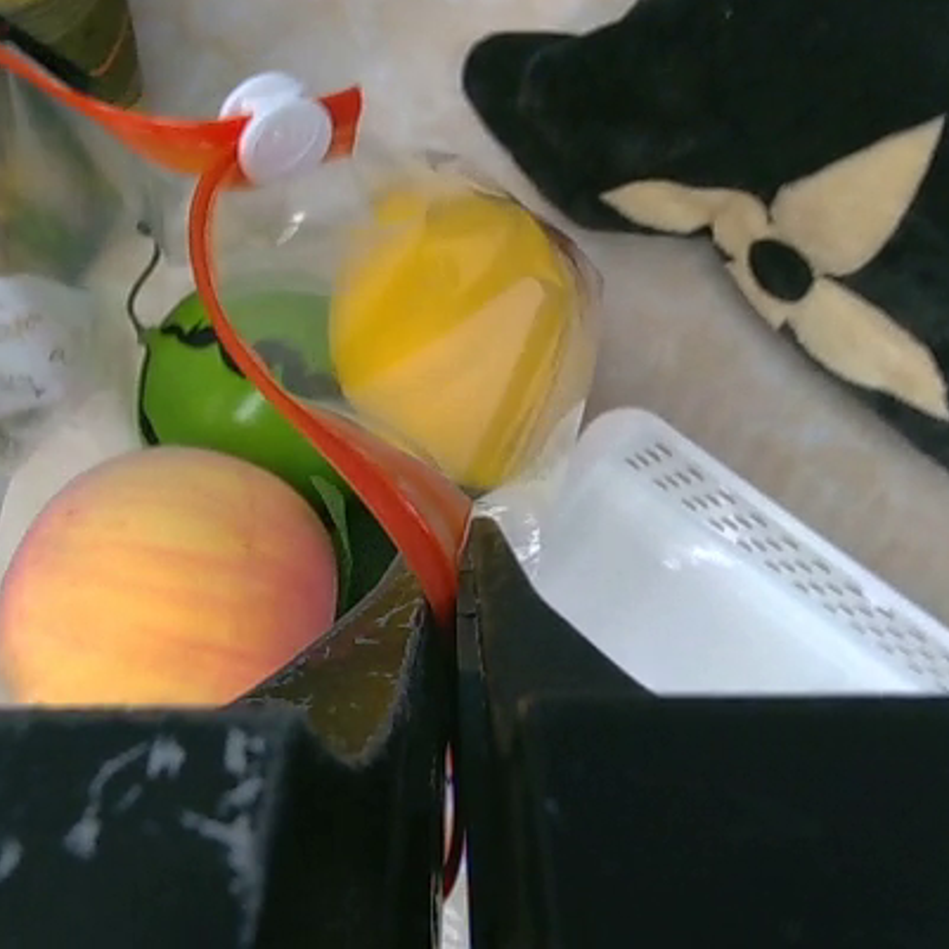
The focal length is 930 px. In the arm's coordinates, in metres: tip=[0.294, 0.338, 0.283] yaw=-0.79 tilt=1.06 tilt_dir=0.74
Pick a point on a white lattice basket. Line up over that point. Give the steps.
White lattice basket: at (675, 564)
Where the gripper would land: (421, 543)
Error right in the image ≈ 0.114 m
Error up in the image ≈ -0.010 m
Image right, in the arm's axes = (cos(yaw), sin(yaw)) = (cos(-0.79), sin(-0.79)) = (0.704, -0.710)
Image up, in the arm's axes = (-sin(yaw), cos(yaw)) = (0.710, 0.704)
Move = error right × image right + error up × image up = 0.114 × (0.704, -0.710) + (-0.010) × (0.710, 0.704) = (0.073, -0.088) m
Goal = tip + move = (0.294, 0.338) + (0.073, -0.088) = (0.367, 0.250) m
Distance to move = √(0.073² + (-0.088)²) = 0.114 m
Lined up to begin with (within 0.02 m)? 0.114 ≥ 0.02, so no
